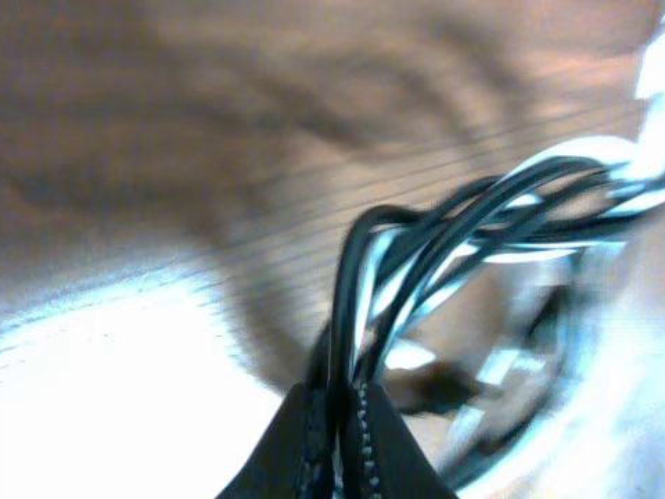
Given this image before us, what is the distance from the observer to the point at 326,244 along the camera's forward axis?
147 millimetres

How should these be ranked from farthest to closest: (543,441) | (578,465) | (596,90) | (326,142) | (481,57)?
(578,465) → (543,441) → (596,90) → (481,57) → (326,142)

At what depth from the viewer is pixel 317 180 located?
140 mm

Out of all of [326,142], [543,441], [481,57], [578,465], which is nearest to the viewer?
[326,142]

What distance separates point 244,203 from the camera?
0.13 m

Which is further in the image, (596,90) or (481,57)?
(596,90)

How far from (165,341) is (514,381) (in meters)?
0.17

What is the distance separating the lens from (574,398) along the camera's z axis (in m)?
0.26

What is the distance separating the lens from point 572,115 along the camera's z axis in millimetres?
197

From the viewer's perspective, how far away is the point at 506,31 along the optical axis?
0.544ft

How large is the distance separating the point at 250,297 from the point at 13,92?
0.08m

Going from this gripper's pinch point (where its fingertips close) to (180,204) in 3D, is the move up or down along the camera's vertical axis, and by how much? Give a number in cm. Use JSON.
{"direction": "up", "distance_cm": 4.6}

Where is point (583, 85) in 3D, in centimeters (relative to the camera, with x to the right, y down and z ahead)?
(11.2, -7.3, 19.7)

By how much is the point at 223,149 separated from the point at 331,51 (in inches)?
1.72

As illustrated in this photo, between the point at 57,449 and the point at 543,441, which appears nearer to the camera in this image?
the point at 57,449

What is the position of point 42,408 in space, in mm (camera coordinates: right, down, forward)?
(-74, 41, 115)

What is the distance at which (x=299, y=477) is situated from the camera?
6.4 centimetres

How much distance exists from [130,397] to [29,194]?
6.0 centimetres

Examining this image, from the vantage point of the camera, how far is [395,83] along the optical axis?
0.480 feet

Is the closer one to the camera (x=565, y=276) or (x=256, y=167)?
(x=256, y=167)

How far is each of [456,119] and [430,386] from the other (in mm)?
108

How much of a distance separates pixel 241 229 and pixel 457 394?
0.424 feet

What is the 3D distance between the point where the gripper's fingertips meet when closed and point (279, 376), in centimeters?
5.8

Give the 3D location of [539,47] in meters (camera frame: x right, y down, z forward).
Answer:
(0.083, -0.080, 0.177)

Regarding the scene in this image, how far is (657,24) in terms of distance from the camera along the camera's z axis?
21.5cm

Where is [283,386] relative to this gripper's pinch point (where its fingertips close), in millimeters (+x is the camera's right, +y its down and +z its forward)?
(-17, 12, 56)

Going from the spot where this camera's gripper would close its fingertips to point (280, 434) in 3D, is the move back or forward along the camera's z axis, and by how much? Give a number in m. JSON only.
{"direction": "back", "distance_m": 0.025}
